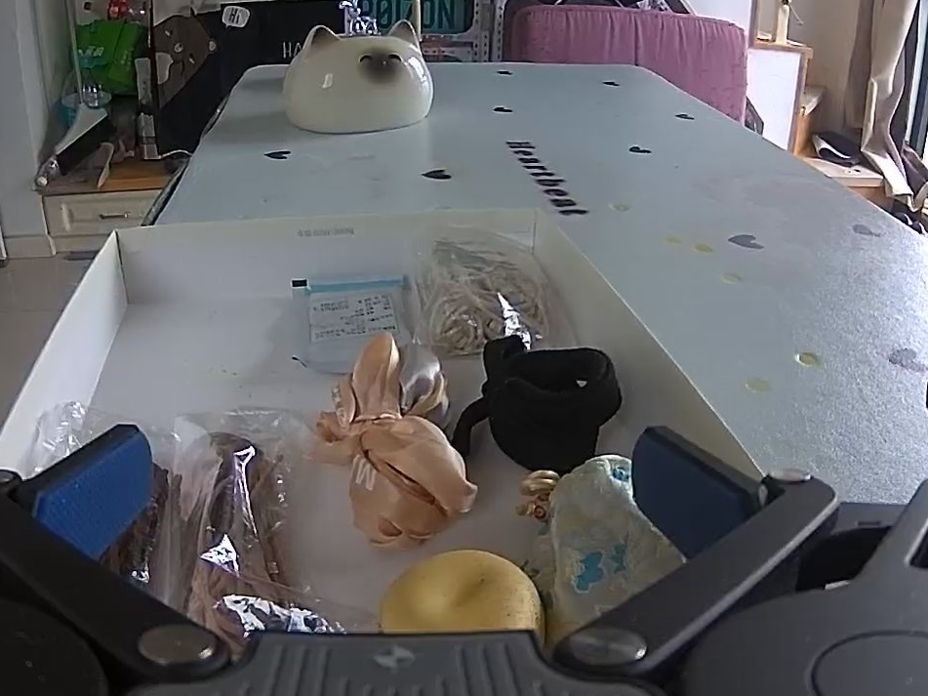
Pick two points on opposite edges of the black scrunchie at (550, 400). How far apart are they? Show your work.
True size ≈ 5.5 cm
Edges: (524, 469), (552, 349)
Size in pixels = √((552 − 524)² + (469 − 349)²) = 123 px
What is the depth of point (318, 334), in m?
0.403
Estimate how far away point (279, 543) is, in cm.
26.4
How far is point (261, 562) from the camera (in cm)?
24.3
